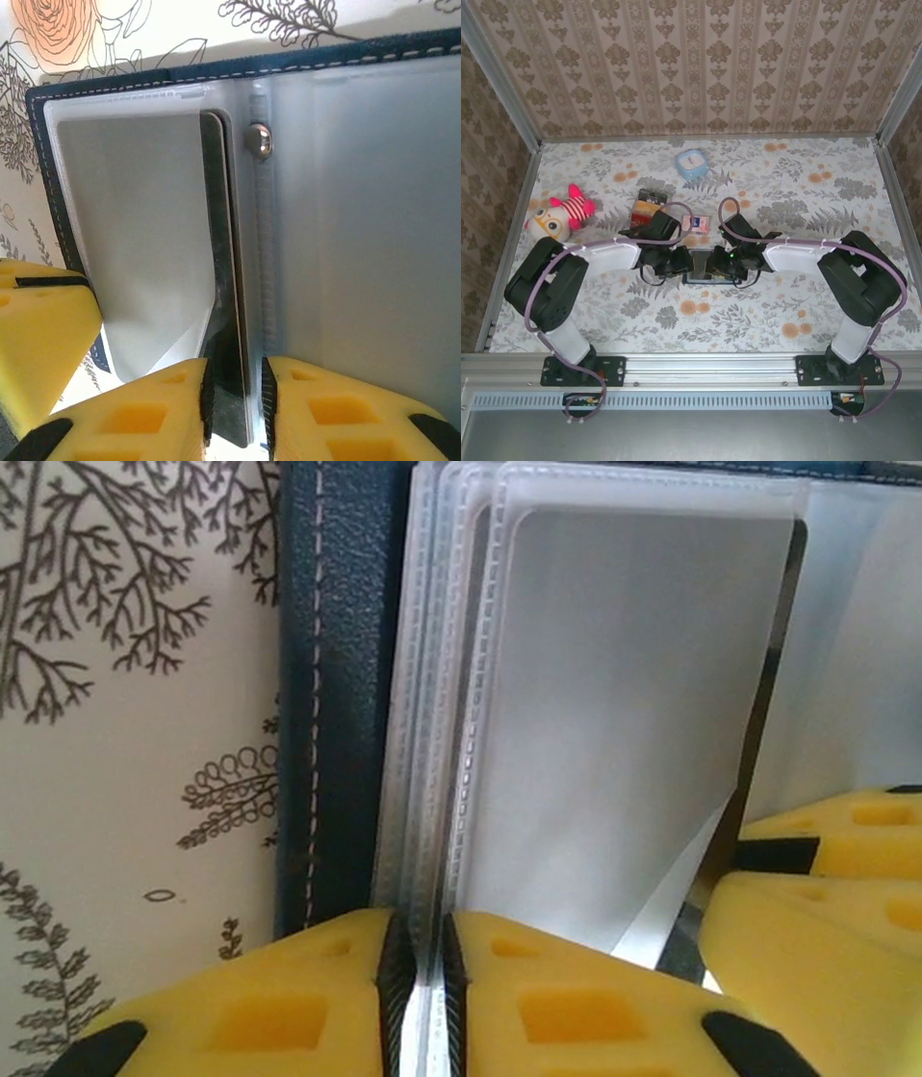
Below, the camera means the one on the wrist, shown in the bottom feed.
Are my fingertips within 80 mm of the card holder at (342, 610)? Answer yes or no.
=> Yes
